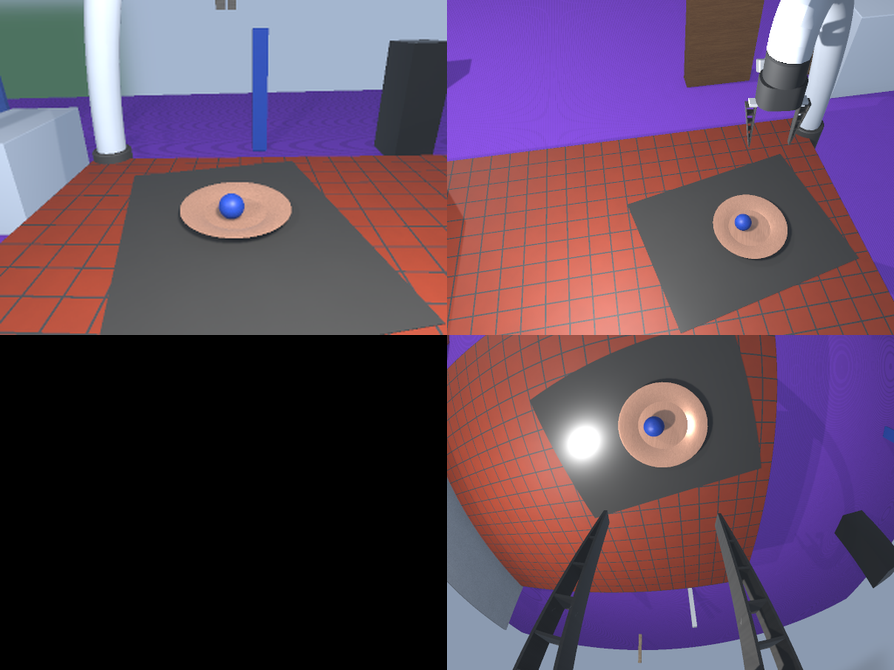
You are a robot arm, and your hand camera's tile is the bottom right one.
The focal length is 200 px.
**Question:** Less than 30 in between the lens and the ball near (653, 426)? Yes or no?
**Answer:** yes

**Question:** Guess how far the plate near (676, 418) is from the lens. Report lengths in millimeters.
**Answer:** ~364 mm

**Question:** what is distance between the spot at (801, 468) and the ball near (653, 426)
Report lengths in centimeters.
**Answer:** ~126.5 cm

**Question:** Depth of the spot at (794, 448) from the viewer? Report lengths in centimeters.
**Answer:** ~107.4 cm

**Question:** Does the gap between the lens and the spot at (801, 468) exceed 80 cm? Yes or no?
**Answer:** yes

